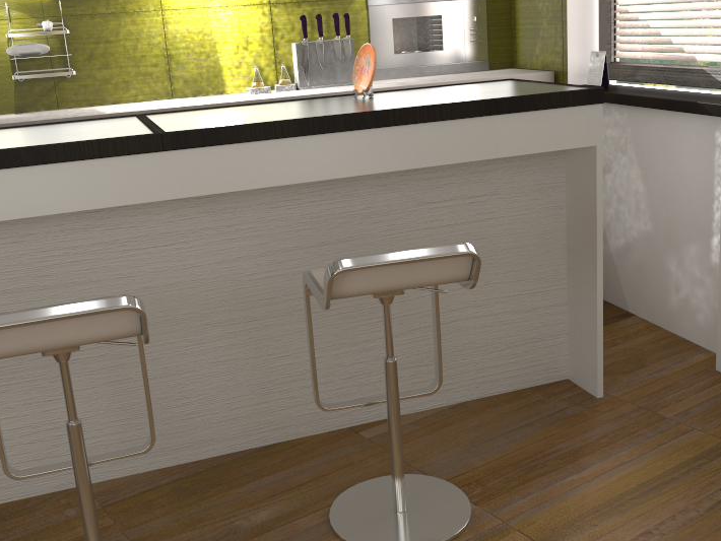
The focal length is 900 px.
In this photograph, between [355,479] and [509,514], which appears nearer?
[509,514]

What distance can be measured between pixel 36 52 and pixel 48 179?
1738 mm

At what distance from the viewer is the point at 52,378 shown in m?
2.86

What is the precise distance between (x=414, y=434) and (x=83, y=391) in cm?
111

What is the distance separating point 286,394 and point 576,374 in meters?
1.12

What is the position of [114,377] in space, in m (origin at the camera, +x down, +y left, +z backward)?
(0.34, 0.79, -2.92)

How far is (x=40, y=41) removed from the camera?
409 centimetres

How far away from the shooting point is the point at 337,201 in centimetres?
302

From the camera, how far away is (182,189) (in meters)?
2.64

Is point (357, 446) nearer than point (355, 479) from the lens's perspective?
No

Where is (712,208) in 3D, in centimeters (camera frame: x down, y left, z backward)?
(-24, -139, -351)

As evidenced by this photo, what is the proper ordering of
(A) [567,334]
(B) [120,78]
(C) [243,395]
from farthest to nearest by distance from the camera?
1. (B) [120,78]
2. (A) [567,334]
3. (C) [243,395]

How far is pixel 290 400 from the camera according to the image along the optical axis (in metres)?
3.14

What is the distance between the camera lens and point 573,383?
3458 millimetres

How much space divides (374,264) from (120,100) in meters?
2.51

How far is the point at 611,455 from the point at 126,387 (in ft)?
5.19

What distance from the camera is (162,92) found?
14.2ft

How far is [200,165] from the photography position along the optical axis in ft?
8.66

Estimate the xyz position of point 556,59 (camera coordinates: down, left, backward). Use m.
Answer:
(-1.05, -0.98, -4.42)

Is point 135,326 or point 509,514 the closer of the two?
point 135,326

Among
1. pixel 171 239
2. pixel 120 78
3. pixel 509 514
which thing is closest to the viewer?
pixel 509 514

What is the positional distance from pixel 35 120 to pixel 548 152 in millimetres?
2100

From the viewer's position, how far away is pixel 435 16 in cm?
464
